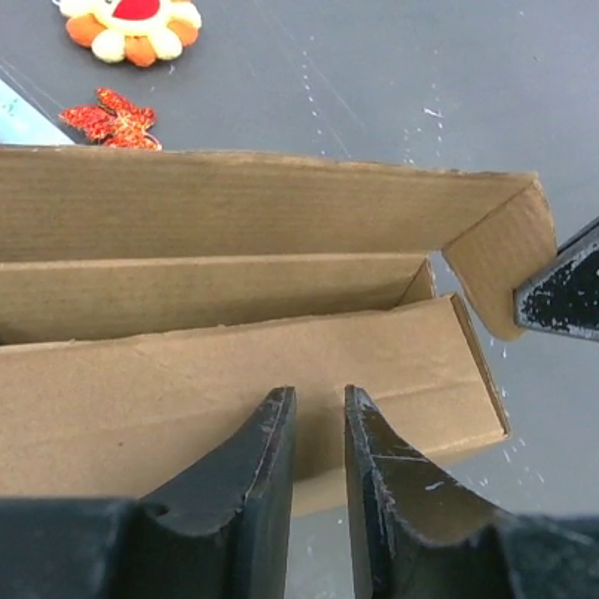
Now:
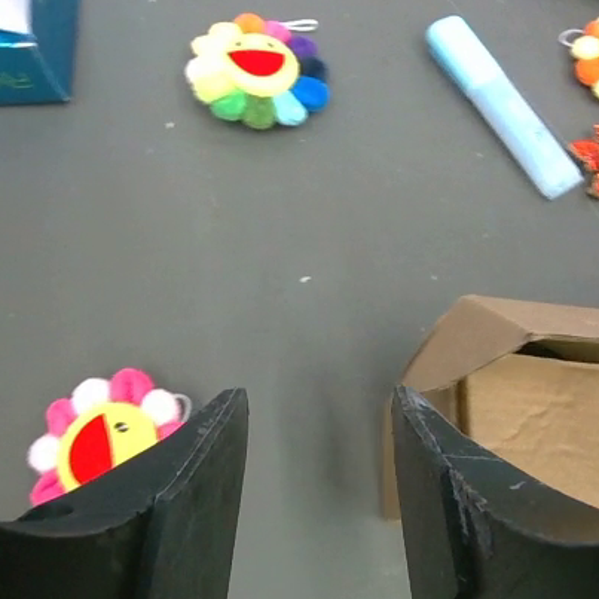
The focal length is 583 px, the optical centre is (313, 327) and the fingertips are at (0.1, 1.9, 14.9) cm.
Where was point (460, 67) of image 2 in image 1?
out of view
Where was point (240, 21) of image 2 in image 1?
out of view
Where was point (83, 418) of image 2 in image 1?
out of view
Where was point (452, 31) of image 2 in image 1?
out of view
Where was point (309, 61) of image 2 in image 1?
out of view
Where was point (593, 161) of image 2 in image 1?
[96, 128]
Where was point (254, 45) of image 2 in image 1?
out of view
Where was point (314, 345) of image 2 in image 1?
out of view
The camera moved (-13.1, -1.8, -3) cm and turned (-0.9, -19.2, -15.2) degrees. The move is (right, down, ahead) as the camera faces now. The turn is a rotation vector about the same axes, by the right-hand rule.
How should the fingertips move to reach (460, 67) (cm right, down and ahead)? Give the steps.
Same point in image 1: out of view, so can't triangulate
Depth ~ 31.3 cm
Right of the camera = (x - centre x) * depth / focal length = (460 - 313) * 31.3 / 583 = 7.9 cm
Down from the camera = (y - centre y) * depth / focal length = (67 - 327) * 31.3 / 583 = -14.0 cm
From the fingertips = (right, down, depth) - fingertips = (7.9, -14.0, 31.3) - (0.1, 1.9, 14.9) = (7.8, -15.9, 16.4) cm
Would the fingertips close on that exact spot? no
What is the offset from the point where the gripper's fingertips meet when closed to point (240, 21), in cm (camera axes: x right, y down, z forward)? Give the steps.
Same point in image 1: out of view, so can't triangulate
Depth ~ 30.2 cm
Right of the camera ~ -3.9 cm
Down from the camera ~ -16.0 cm
From the fingertips = (right, down, depth) - fingertips = (-3.9, -16.0, 30.2) - (0.1, 1.9, 14.9) = (-4.0, -17.9, 15.3) cm
Would the fingertips close on that exact spot? no
